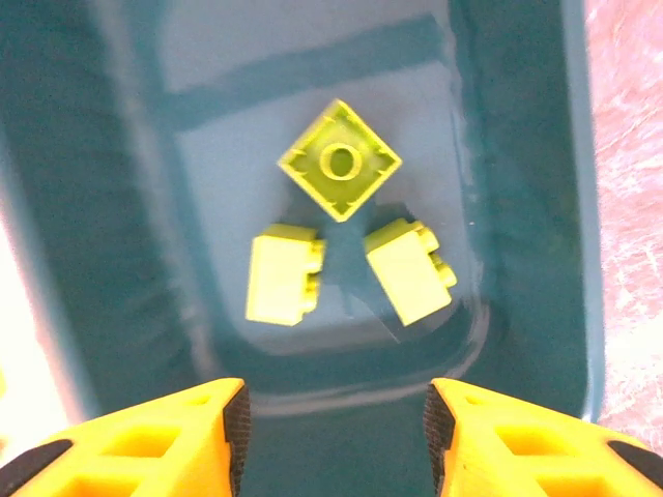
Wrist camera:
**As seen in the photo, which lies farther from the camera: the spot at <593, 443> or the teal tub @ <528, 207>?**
The teal tub @ <528, 207>, I'd say.

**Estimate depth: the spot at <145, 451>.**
Depth: 0.071 m.

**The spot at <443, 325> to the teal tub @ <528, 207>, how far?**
My estimate is 0.070 m.

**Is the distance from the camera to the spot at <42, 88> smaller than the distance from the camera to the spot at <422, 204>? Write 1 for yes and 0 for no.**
1

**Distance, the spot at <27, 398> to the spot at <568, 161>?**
Around 0.254 m.

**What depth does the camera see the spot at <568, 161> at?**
It's roughly 0.111 m from the lens.

